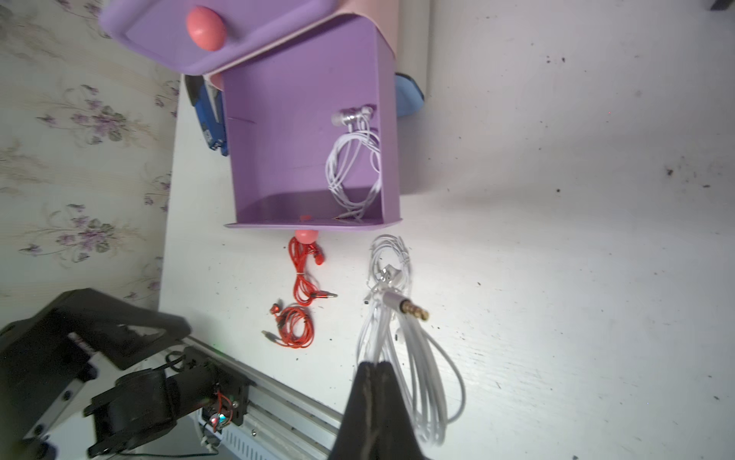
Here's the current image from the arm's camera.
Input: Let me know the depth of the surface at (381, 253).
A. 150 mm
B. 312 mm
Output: B
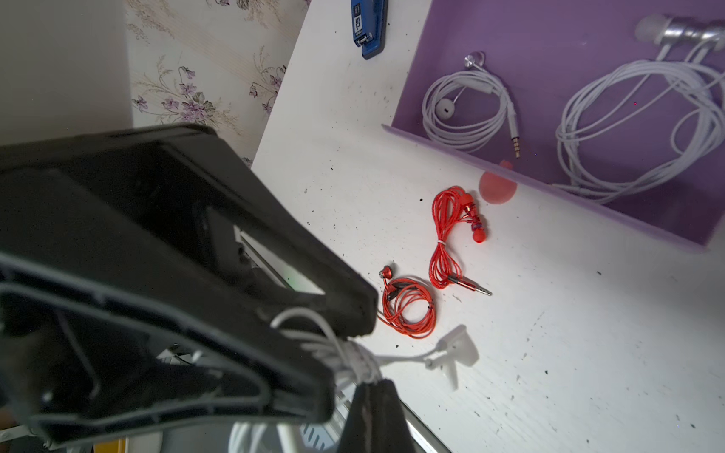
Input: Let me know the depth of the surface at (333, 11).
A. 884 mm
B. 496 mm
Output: B
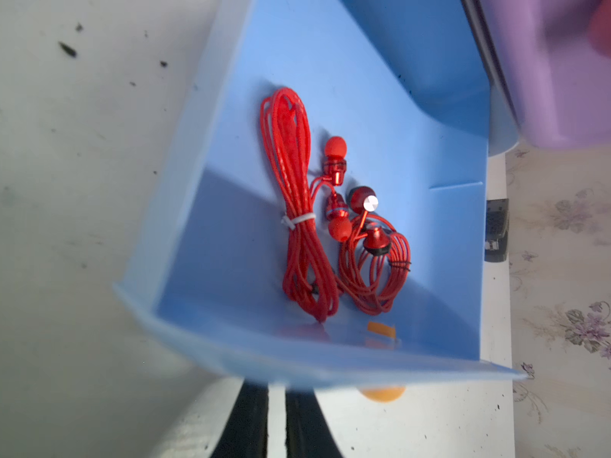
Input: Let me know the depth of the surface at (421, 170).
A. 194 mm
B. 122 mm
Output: A
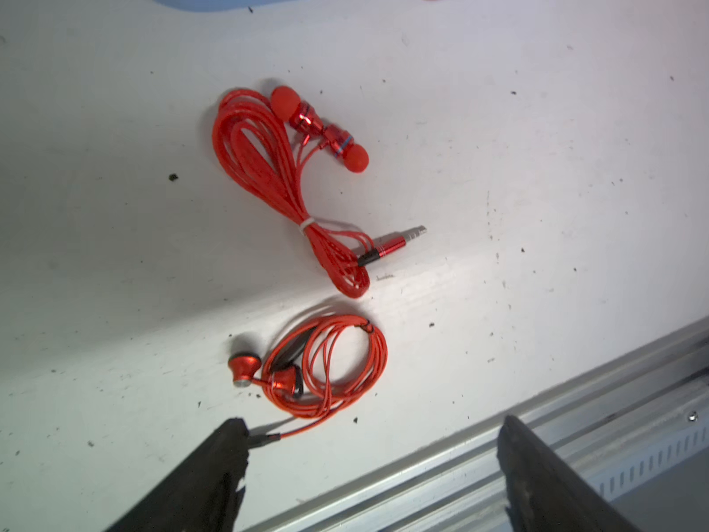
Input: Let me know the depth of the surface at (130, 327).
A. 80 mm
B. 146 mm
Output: B
